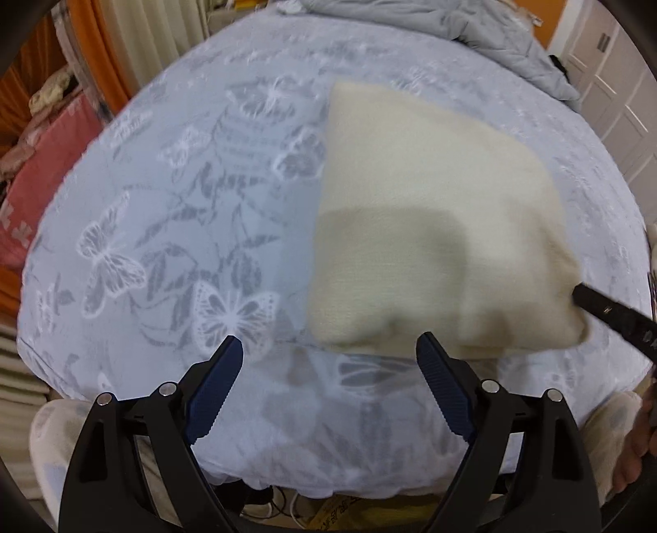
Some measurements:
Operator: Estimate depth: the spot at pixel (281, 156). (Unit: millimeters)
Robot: 238
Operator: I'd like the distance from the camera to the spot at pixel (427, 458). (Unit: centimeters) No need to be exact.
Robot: 14
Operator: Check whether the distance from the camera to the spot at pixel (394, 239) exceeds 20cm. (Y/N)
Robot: N
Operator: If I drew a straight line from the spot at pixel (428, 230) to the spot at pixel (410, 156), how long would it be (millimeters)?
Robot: 55
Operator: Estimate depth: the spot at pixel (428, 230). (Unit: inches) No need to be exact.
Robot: 5
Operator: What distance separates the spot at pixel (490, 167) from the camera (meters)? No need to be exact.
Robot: 0.16
